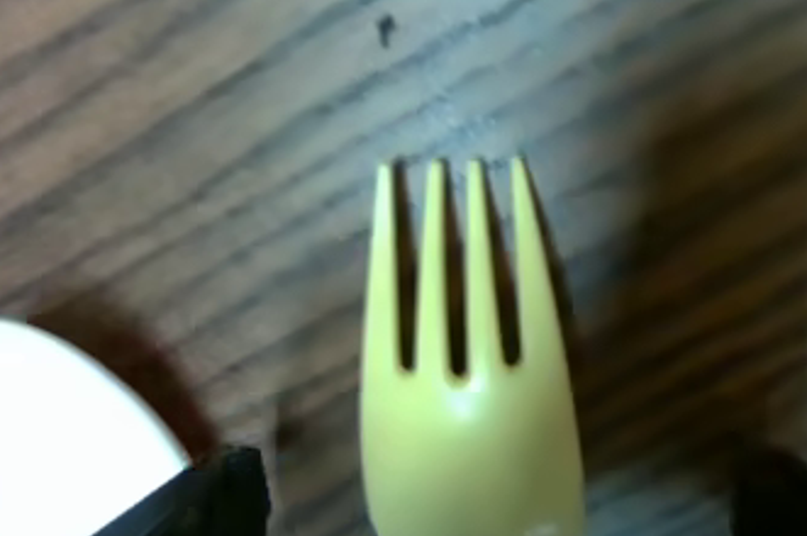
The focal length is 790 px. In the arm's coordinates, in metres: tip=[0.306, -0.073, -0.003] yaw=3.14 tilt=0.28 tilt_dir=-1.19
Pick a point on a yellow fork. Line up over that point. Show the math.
Yellow fork: at (466, 427)
Spot straight below the gripper: (486, 493)
Offset right in the image ≈ -0.003 m
Offset up in the image ≈ 0.008 m
Image right, in the arm's axes = (cos(yaw), sin(yaw)) = (cos(3.14), sin(3.14)) = (-1.000, 0.002)
Image up, in the arm's axes = (-sin(yaw), cos(yaw)) = (-0.002, -1.000)
Move = offset right · image right + offset up · image up = -0.003 · (-1.000, 0.002) + 0.008 · (-0.002, -1.000) = (0.003, -0.008) m
Target = tip + move = (0.306, -0.073) + (0.003, -0.008) = (0.309, -0.081) m
Length of the move = √(0.003² + (-0.008)²) = 0.009 m
Lined up before the move (within 0.02 m)? 0.009 < 0.02, so yes
